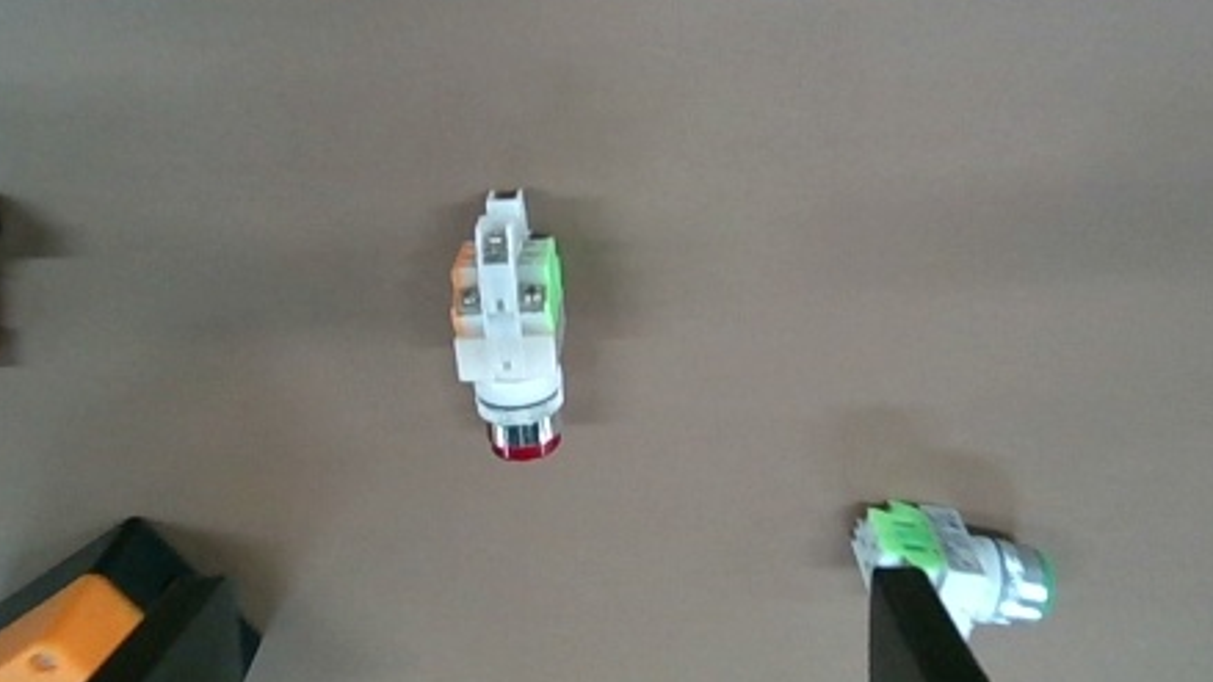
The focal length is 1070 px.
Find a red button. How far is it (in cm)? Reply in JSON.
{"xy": [515, 324], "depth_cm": 31.7}
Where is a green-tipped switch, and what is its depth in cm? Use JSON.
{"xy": [960, 561], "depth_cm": 35.4}
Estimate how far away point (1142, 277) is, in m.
0.348
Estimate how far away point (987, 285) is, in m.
0.349
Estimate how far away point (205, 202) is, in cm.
33.9
